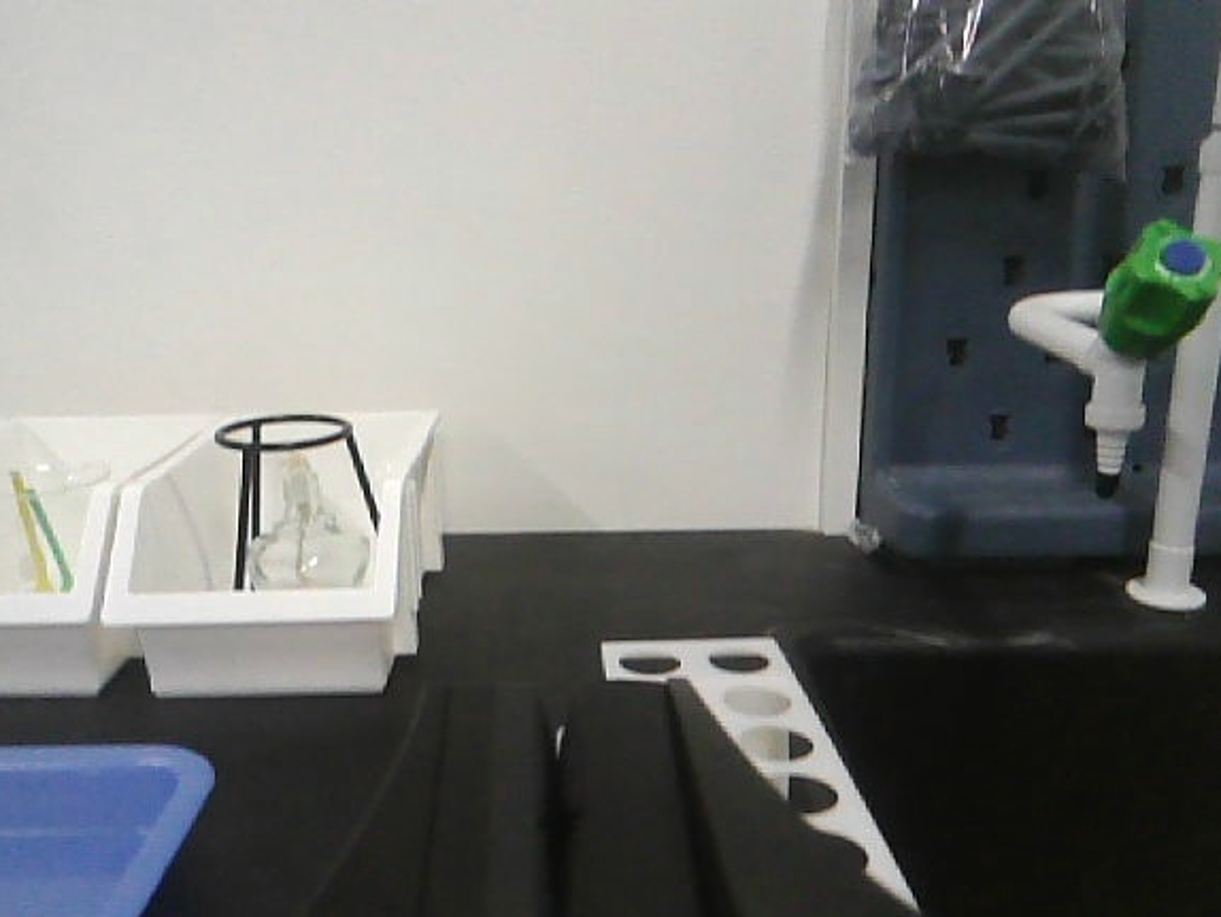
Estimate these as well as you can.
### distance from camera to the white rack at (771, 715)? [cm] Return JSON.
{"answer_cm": 37.4}

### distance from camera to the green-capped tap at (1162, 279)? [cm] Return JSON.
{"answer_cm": 43.0}

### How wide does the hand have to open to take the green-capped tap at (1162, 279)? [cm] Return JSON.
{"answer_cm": 3.9}

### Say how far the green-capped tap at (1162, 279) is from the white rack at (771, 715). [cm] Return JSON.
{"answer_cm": 24.4}

